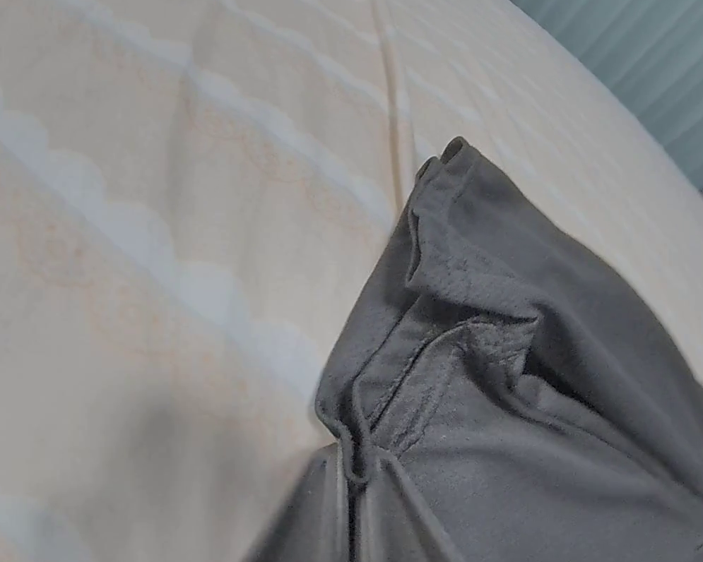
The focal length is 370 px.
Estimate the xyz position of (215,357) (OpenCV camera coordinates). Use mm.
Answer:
(-35, 20, 90)

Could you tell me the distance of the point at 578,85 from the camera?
0.602 metres

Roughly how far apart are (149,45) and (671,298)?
1.444 ft

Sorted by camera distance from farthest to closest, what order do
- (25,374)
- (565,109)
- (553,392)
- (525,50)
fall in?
(525,50) > (565,109) > (553,392) > (25,374)

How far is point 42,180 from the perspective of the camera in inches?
3.40

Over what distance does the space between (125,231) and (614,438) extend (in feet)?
0.721

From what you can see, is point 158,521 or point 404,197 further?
point 404,197

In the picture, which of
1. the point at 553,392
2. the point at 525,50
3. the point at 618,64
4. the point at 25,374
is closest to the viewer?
the point at 25,374

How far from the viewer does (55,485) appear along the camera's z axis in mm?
61

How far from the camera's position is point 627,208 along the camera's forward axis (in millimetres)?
332

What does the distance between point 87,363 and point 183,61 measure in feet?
0.428

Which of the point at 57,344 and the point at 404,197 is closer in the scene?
the point at 57,344

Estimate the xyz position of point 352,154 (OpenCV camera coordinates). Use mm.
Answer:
(0, -55, 153)

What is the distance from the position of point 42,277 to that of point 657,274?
16.82 inches

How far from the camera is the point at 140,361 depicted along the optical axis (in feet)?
0.266

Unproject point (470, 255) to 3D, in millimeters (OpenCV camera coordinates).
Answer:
(46, -10, 140)

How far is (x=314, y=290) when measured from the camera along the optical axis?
0.369ft

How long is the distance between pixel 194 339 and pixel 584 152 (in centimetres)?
41.9

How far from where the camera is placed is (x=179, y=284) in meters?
0.094

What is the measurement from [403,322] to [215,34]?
16.4cm

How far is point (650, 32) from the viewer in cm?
98.1

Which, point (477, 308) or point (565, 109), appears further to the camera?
point (565, 109)

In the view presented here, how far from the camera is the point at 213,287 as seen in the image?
0.322 ft
